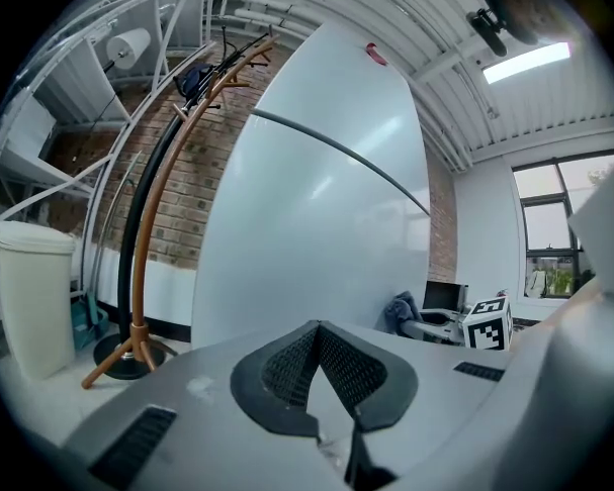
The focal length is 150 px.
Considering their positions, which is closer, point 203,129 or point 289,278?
point 289,278

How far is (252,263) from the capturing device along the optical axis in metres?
0.176

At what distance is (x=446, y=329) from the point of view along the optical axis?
182 mm

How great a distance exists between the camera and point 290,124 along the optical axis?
0.646ft

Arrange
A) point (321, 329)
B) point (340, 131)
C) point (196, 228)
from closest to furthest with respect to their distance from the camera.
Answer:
point (321, 329), point (340, 131), point (196, 228)

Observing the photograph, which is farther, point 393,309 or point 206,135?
point 206,135

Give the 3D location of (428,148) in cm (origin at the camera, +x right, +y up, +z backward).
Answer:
(181.7, 150.3, -170.2)

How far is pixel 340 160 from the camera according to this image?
22.8 centimetres

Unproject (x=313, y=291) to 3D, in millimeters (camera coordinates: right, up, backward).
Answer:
(8, -63, -205)

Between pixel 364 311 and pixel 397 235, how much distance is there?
6.44 inches

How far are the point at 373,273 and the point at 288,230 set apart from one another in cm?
16.7

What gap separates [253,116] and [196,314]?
270mm

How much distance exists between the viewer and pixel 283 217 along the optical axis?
19.2cm

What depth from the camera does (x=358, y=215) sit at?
0.787ft

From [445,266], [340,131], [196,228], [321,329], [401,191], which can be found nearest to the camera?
[321,329]

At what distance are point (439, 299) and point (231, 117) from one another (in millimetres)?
1993

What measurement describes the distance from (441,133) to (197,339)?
2.873m

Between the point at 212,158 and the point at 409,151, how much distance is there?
875 mm

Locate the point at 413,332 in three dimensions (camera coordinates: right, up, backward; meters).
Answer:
(0.193, -0.162, -0.222)

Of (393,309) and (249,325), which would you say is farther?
(393,309)

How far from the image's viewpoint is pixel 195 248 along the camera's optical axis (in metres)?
0.647

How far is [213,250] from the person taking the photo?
160mm

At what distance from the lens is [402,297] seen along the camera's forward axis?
260 mm
